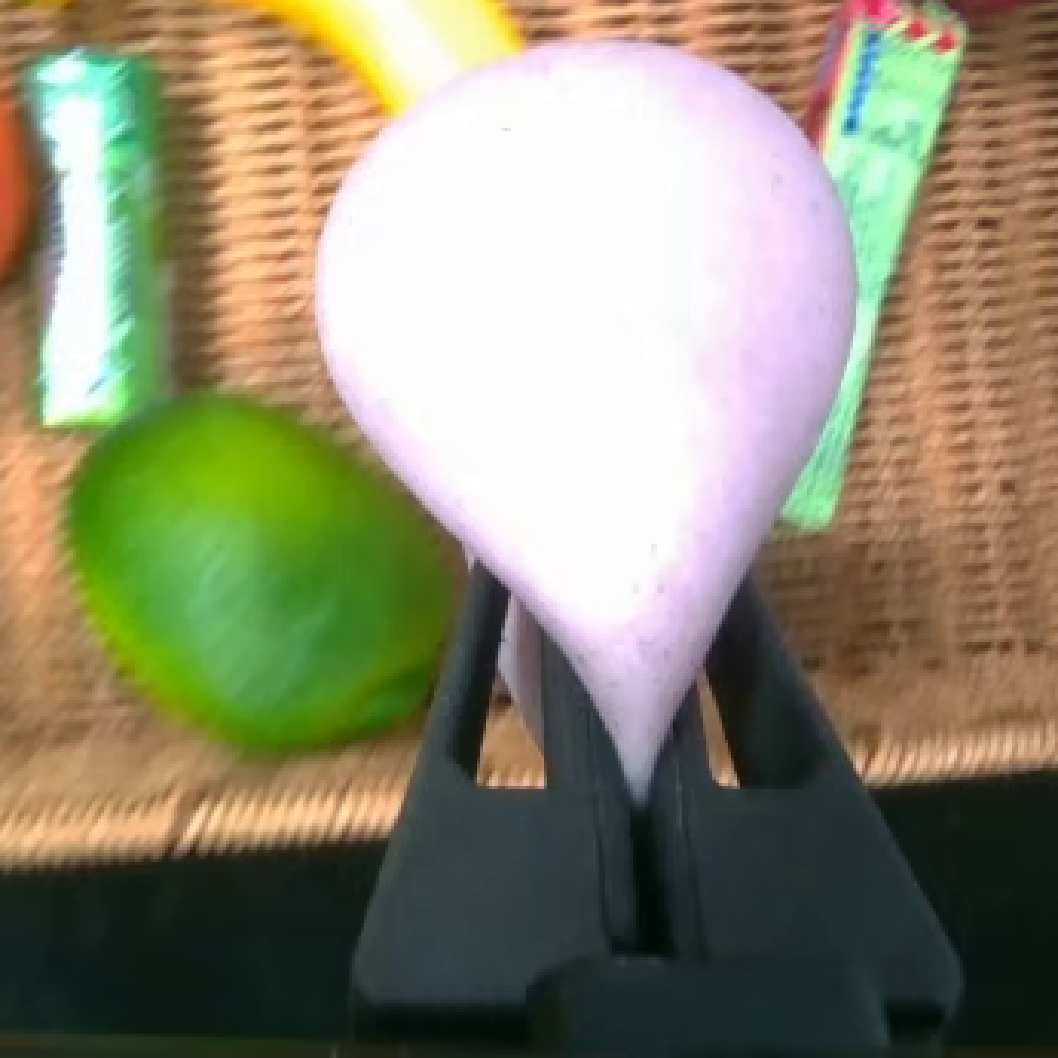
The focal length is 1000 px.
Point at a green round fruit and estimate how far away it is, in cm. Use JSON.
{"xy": [258, 554], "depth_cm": 17.8}
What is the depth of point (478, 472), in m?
0.09
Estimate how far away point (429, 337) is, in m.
0.10
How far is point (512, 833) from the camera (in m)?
0.08
